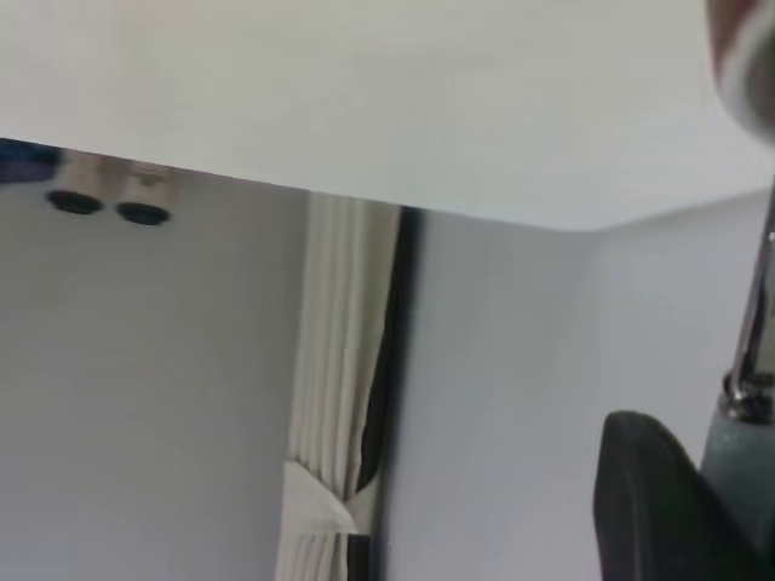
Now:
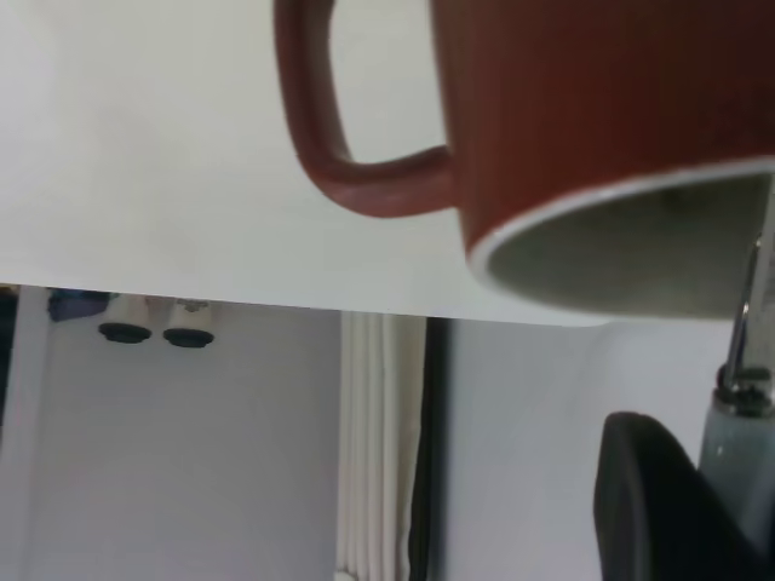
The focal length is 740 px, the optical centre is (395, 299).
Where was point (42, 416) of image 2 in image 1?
out of view
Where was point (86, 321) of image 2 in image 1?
[32, 187]
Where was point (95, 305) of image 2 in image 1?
[42, 169]
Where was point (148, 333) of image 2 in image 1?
[99, 205]
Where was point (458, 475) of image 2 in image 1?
[418, 375]
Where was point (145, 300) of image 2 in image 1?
[98, 169]
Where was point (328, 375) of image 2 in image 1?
[289, 266]
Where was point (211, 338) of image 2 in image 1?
[166, 216]
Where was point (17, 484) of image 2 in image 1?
out of view
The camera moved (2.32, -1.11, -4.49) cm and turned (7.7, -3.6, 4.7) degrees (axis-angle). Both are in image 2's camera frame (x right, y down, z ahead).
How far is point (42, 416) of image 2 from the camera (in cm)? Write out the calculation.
Match in image 1: out of view, so can't triangulate
Depth by eye ~ 142.5 cm
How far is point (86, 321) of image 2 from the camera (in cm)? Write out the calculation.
Match in image 1: (32, 187)
Lens distortion: small
With the camera's turn undone = (32, 187) rotated by (-7.7, 3.6, -4.7) degrees = (87, 316)
Shift in y = 316 - 321 = -5 px, too small to triangulate
Depth by eye ~ 146.6 cm
